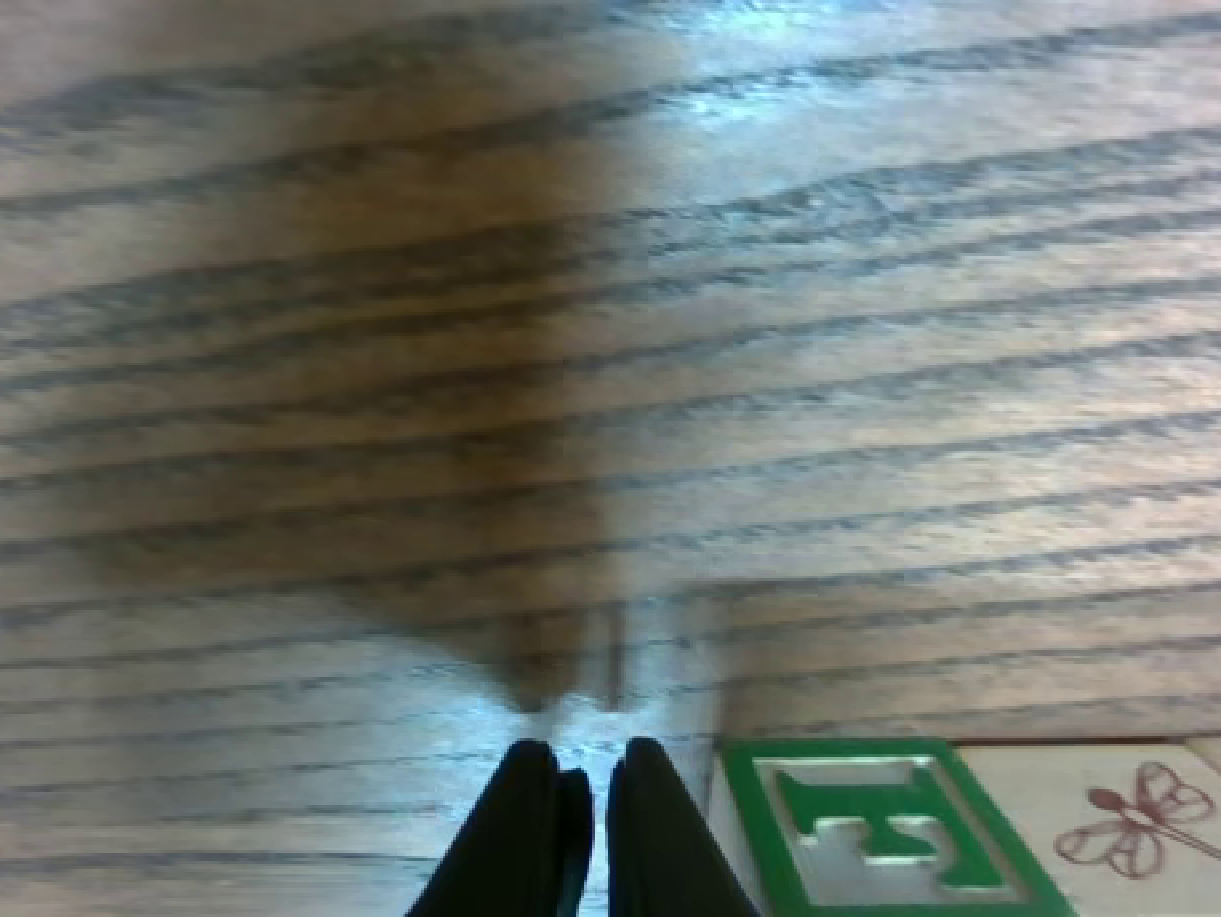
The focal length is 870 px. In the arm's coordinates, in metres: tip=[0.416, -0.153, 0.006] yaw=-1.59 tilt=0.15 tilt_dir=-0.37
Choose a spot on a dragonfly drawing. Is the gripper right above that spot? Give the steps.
Dragonfly drawing: pixel (1115, 841)
Where the gripper would land: (553, 729)
Error right in the image: about 0.059 m
Error up in the image: about -0.003 m
Image right, in the arm's axes = (cos(yaw), sin(yaw)) = (cos(-1.59), sin(-1.59)) = (-0.019, -1.000)
Image up, in the arm's axes = (-sin(yaw), cos(yaw)) = (1.000, -0.019)
Move = error right * image right + error up * image up = 0.059 * (-0.019, -1.000) + (-0.003) * (1.000, -0.019) = (-0.004, -0.059) m
New position = tip + move = (0.416, -0.153) + (-0.004, -0.059) = (0.412, -0.212) m
Distance to move = sqrt((-0.004)^2 + (-0.059)^2) = 0.059 m
Lined up (within 0.02 m)? 0.059 >= 0.02, so no
